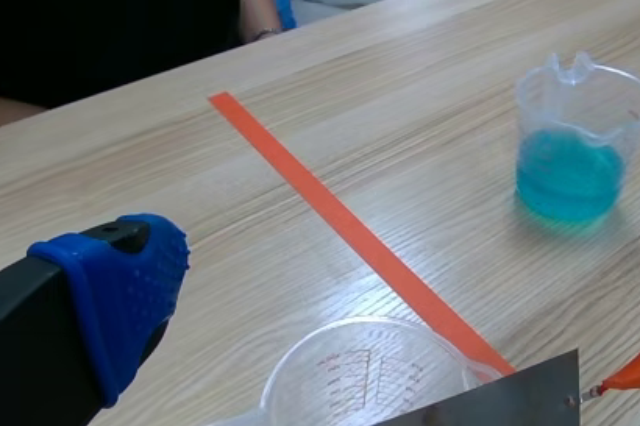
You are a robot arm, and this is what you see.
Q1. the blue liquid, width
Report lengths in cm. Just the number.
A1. 7.1

